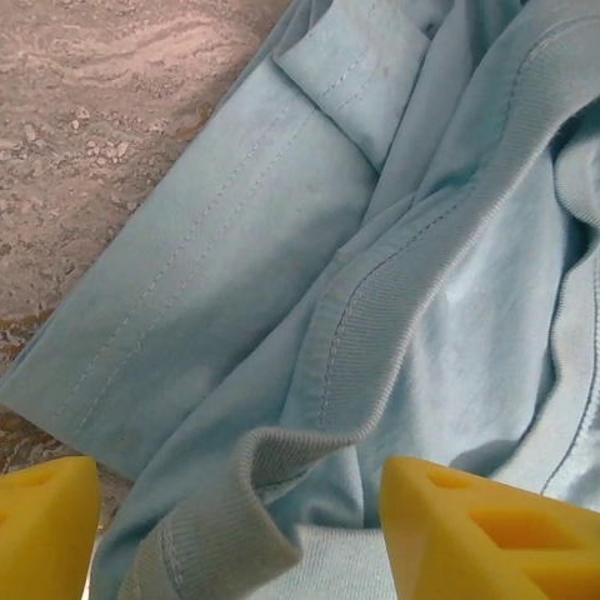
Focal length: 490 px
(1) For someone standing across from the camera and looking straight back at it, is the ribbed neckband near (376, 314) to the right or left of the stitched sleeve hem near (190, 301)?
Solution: Left.
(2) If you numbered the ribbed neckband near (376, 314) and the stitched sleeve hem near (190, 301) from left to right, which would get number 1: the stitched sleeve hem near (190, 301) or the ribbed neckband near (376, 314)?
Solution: The stitched sleeve hem.
